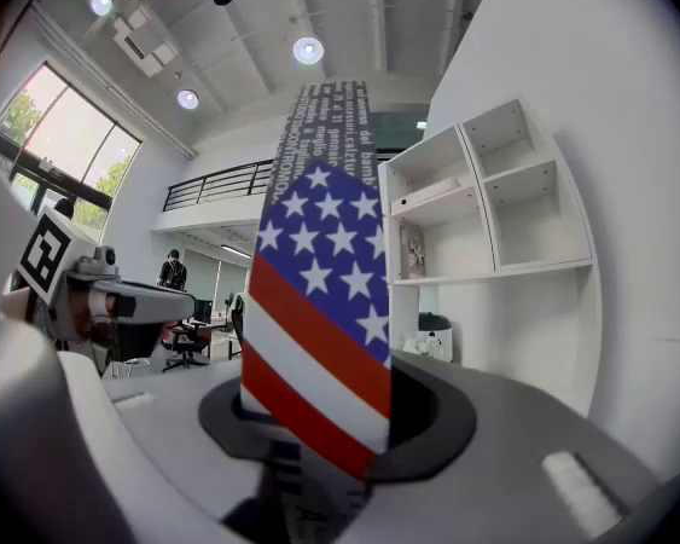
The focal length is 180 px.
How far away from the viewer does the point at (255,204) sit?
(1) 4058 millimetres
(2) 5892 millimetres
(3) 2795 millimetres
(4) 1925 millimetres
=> (3) 2795 millimetres
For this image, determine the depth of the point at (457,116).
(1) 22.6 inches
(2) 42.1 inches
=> (2) 42.1 inches
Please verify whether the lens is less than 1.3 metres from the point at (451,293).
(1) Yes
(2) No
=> (2) No
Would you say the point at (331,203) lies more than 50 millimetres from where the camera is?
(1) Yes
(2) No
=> (1) Yes
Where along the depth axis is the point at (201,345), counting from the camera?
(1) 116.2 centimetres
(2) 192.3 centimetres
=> (2) 192.3 centimetres
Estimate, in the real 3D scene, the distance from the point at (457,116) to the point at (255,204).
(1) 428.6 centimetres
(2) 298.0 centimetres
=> (2) 298.0 centimetres
